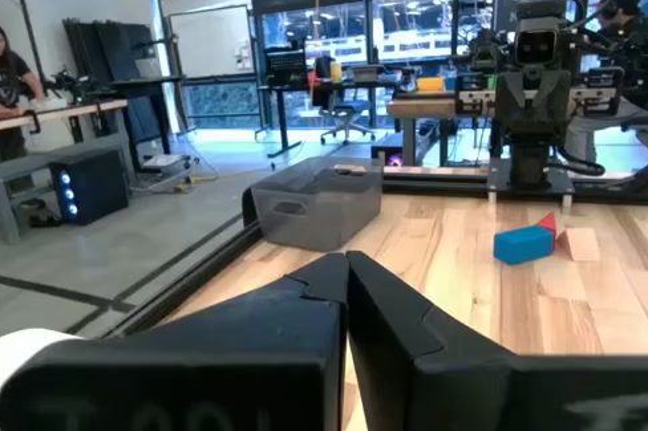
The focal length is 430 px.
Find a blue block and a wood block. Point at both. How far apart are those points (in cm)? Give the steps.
Blue block: pixel (521, 244), depth ≈ 50.2 cm
Wood block: pixel (578, 239), depth ≈ 53.5 cm
Offset across the image ≈ 8.9 cm
Depth offset = 53.5 − 50.2 = 3.3 cm
Total distance = √(offset across the image² + depth offset²) = √(8.9² + 3.3²) = 9.5 cm
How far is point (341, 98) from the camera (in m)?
4.759
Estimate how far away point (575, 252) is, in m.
0.517
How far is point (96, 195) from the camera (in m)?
3.382
